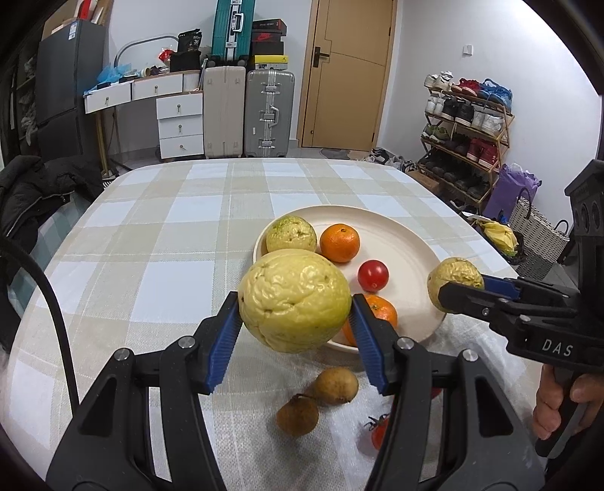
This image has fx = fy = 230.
[request] From the camera's viewpoint, is the cream plate at pixel (408, 241) closer in than the shoe rack at pixel (464, 124)? True or false?
[reply] true
[request] What's the distance from my viewpoint to the spot at (197, 221)? Roughly is fine.
[reply] The camera is separated from the spot at (197, 221) by 13 in.
[request] The large pale yellow guava at pixel (294, 300) is less than 2.8 in from camera, true? True or false?
[reply] false
[request] Could you tell me how far apart the large pale yellow guava at pixel (294, 300) and the cream plate at pixel (408, 241) really are? Roughly is fine.
[reply] A straight line from the large pale yellow guava at pixel (294, 300) to the cream plate at pixel (408, 241) would be 10 in long.
[request] What distance is the spot at (304, 125) from the camera at? Roughly is fine.
[reply] From where the picture was taken, the spot at (304, 125) is about 75 in away.
[request] If you stretched a string from the spot at (316, 47) straight to the shoe rack at pixel (464, 124), how long would it be? Roughly is fine.
[reply] From the spot at (316, 47) to the shoe rack at pixel (464, 124) it is 53 in.
[request] I'd like to know how much farther the spot at (488, 193) is than the spot at (207, 212) from where the camera is. Roughly is fine.
[reply] The depth gap between the spot at (207, 212) and the farther spot at (488, 193) is 37 in.
